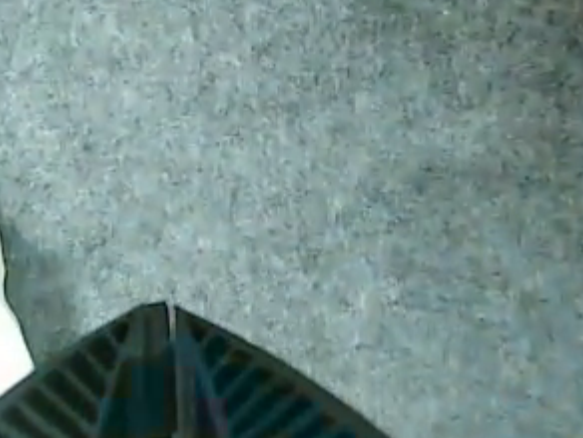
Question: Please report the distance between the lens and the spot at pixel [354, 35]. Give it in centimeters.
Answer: 24.2 centimeters.

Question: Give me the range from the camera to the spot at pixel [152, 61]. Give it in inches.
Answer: It's roughly 9.5 inches from the lens.

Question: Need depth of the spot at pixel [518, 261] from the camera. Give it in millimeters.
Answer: I'd say 254 millimeters.

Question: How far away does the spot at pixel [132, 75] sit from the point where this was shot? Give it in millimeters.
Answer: Around 242 millimeters.

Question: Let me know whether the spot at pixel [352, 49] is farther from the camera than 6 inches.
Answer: Yes.

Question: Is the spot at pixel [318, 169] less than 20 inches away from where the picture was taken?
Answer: Yes.

